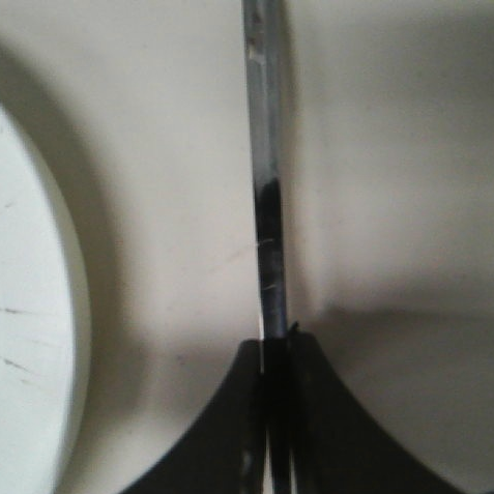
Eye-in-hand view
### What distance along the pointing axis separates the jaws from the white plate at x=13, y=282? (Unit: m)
0.029 m.

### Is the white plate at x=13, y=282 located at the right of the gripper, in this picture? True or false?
False.

